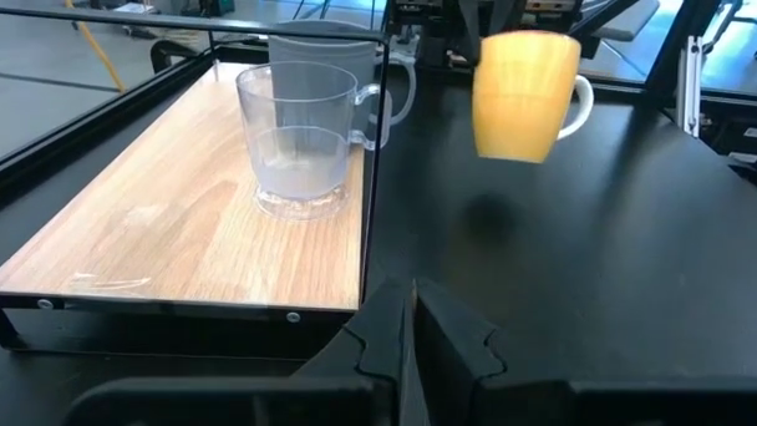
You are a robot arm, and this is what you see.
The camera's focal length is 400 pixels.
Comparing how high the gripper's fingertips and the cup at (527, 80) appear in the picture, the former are lower.
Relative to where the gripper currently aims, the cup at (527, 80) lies 11.4 centimetres right and 5.7 centimetres up.
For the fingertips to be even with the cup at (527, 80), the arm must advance 24.8 centimetres.
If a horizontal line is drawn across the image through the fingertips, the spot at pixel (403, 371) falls below it.
